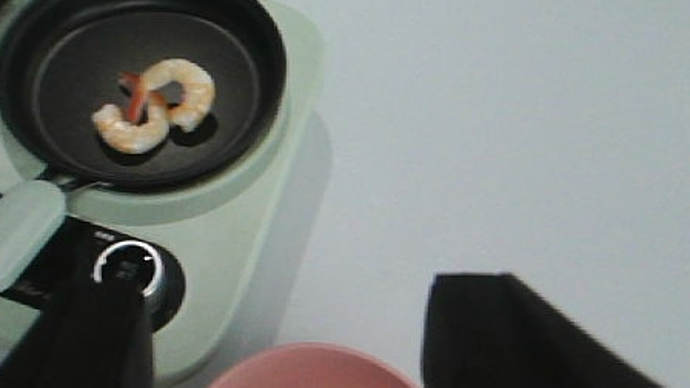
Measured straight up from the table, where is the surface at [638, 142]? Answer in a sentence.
Relative to the table, the height of the surface at [638, 142] is 0 mm.
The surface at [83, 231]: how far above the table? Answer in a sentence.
The surface at [83, 231] is 60 mm above the table.
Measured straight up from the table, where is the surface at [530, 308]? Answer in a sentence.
Measured up from the table, the surface at [530, 308] is at 313 mm.
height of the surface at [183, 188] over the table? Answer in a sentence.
The surface at [183, 188] is 61 mm above the table.
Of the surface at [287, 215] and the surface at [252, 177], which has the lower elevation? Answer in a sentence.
Of the surface at [287, 215] and the surface at [252, 177], the surface at [287, 215] is lower.
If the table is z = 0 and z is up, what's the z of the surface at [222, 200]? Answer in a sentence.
The surface at [222, 200] is 59 mm above the table.
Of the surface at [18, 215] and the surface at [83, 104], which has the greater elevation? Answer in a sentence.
Of the surface at [18, 215] and the surface at [83, 104], the surface at [18, 215] is higher.
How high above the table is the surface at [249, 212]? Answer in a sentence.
Measured up from the table, the surface at [249, 212] is at 59 mm.
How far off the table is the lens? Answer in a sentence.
The camera is 404 mm above the table.
